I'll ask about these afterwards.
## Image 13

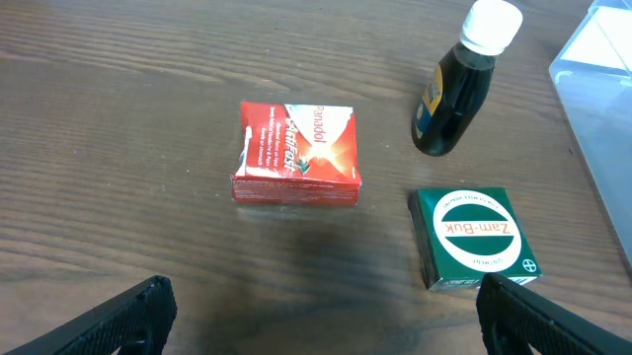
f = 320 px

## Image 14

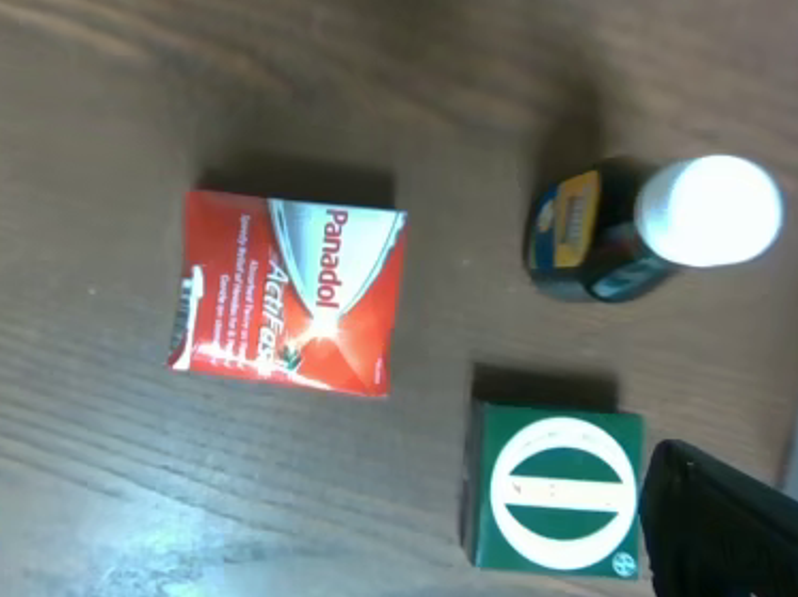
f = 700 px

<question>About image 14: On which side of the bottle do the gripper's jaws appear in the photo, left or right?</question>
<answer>left</answer>
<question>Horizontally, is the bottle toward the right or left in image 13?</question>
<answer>right</answer>
